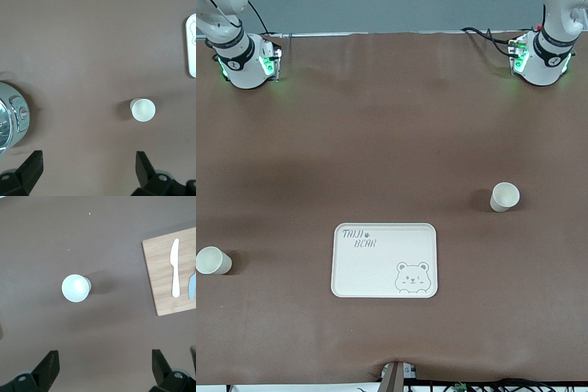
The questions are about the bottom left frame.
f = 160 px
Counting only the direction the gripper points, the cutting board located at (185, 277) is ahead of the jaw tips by 12.5 inches.
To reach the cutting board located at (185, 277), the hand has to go right.
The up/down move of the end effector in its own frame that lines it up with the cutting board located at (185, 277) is 2.9 inches up.
